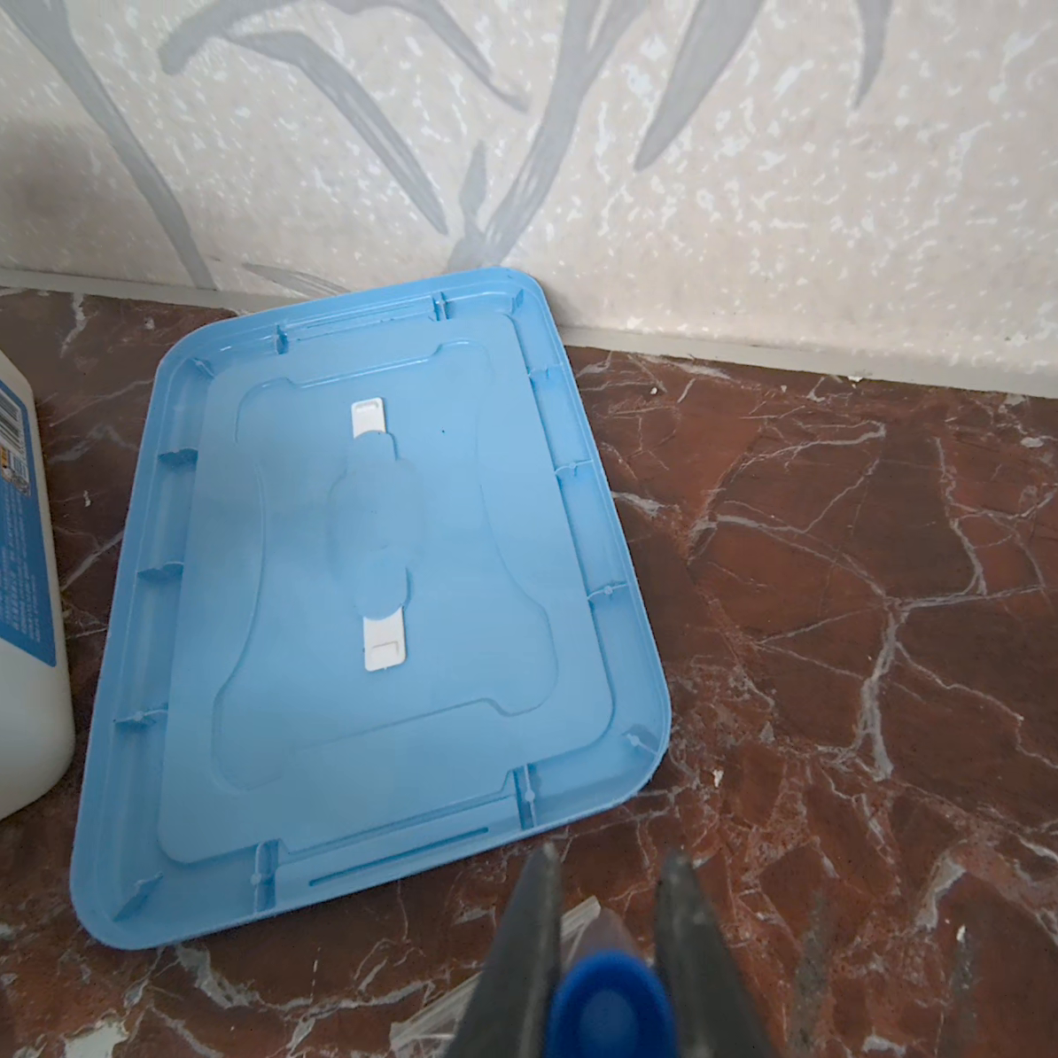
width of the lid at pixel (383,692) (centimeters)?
25
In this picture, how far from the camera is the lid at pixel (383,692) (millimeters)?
276
